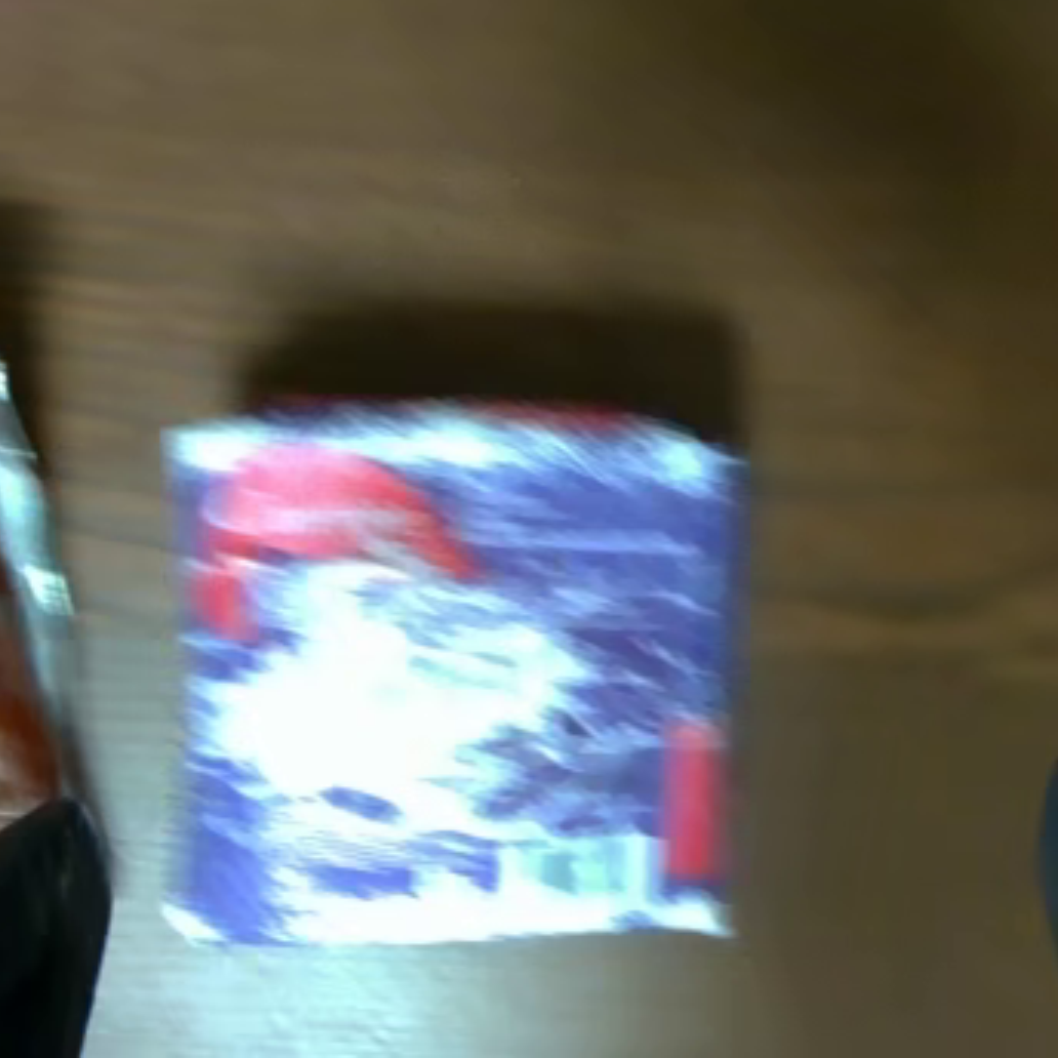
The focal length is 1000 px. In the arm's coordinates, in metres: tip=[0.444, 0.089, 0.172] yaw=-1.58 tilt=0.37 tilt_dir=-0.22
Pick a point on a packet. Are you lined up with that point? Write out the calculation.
Packet: pixel (462, 564)
Going straight down, the gripper lands at: (500, 628)
Gap right in the picture ≈ -0.008 m
Gap up in the picture ≈ 0.014 m
Picture right, in the arm's axes = (cos(yaw), sin(yaw)) = (cos(-1.58), sin(-1.58)) = (-0.009, -1.000)
Picture up, in the arm's axes = (-sin(yaw), cos(yaw)) = (1.000, -0.009)
Move = gap right · picture right + gap up · picture up = -0.008 · (-0.009, -1.000) + 0.014 · (1.000, -0.009) = (0.014, 0.008) m
New position = tip + move = (0.444, 0.089) + (0.014, 0.008) = (0.458, 0.097) m
Distance to move = √(0.014² + 0.008²) = 0.016 m
Lined up (within 0.02 m)? 0.016 < 0.02, so yes
